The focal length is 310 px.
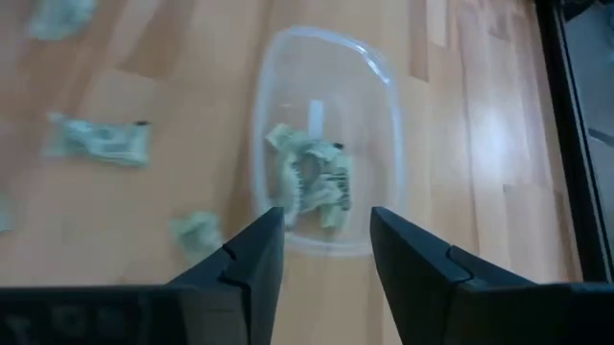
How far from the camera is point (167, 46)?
218 mm

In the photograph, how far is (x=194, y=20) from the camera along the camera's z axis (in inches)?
9.09

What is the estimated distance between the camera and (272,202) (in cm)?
21.3

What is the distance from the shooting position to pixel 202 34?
0.230 metres

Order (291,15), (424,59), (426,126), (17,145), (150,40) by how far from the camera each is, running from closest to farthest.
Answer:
(17,145), (150,40), (291,15), (426,126), (424,59)

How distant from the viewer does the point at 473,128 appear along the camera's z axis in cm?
30.6

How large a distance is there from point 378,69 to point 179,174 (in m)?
0.194

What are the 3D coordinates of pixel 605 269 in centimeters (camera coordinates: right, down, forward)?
(28.6, 9.3, 29.3)

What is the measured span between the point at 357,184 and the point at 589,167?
0.910ft

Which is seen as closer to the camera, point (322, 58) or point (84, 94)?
point (84, 94)

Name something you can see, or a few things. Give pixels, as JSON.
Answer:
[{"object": "clear tub", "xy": [326, 144]}]

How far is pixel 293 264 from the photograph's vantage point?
0.207 metres

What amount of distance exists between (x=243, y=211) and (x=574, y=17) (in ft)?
1.703

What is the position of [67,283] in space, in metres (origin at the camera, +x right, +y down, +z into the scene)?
(-0.125, 0.059, 0.162)

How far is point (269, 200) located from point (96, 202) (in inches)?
3.99

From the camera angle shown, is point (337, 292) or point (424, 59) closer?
point (337, 292)

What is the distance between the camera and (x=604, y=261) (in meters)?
0.296

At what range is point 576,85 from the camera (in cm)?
36.1
